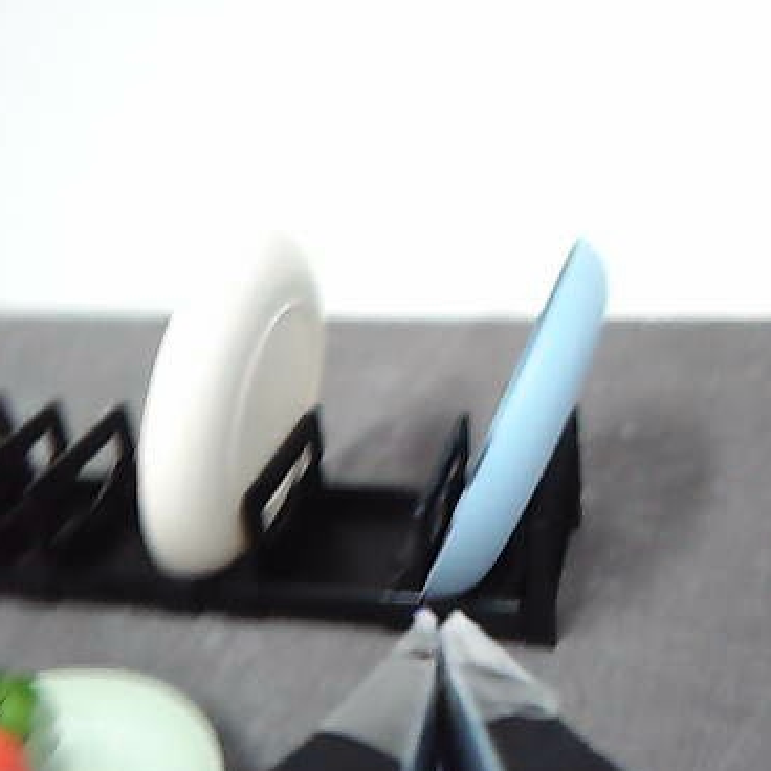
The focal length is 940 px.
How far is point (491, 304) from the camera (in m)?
0.843
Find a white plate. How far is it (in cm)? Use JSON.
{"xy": [128, 757], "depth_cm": 44.2}
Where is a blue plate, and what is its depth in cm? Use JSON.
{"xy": [539, 401], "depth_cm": 39.9}
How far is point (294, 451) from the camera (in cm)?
54.4
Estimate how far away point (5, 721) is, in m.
0.439
